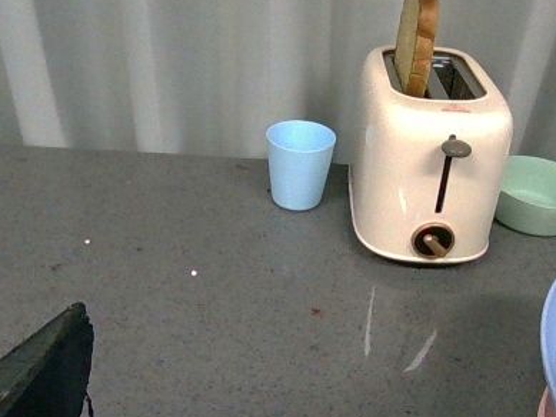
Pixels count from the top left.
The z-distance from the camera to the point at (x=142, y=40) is 68.8 cm.
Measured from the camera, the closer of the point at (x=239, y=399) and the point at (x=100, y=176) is the point at (x=239, y=399).
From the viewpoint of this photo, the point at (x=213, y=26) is 70.7 cm away.
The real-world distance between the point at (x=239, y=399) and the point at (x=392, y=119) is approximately 27.0 cm.
